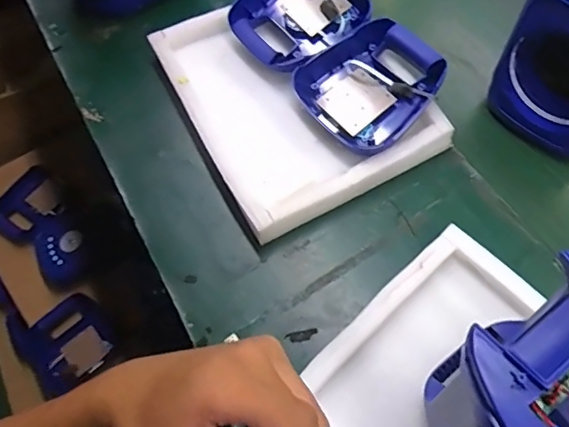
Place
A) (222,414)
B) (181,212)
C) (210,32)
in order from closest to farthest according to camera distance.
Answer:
(222,414), (181,212), (210,32)

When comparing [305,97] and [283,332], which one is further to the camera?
[305,97]

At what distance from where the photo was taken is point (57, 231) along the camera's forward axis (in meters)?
1.285

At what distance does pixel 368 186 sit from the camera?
62.0 centimetres

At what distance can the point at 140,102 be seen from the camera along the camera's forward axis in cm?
71.3

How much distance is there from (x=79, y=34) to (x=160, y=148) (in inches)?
10.58

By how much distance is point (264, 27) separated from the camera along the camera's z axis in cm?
71.5

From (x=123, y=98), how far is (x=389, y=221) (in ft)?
1.345

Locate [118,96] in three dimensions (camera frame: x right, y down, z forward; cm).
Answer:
(-22.9, -16.8, 72.5)

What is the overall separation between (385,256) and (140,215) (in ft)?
0.976

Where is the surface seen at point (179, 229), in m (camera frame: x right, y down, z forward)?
(-0.121, 0.016, 0.620)

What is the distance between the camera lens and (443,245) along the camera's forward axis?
21.31 inches

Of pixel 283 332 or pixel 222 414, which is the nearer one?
pixel 222 414

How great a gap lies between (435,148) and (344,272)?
0.203m

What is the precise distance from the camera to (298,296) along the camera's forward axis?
57.4cm

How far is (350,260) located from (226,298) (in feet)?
0.480

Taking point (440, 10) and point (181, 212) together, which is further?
point (440, 10)

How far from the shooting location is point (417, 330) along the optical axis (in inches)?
20.58

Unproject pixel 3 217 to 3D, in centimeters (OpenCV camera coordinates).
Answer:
(-69.3, -0.1, 137.4)

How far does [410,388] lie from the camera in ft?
1.667

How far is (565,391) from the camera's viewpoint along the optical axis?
327 mm

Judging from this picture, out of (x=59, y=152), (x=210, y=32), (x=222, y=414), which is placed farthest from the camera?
(x=59, y=152)

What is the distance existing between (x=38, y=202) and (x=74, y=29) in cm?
69.0
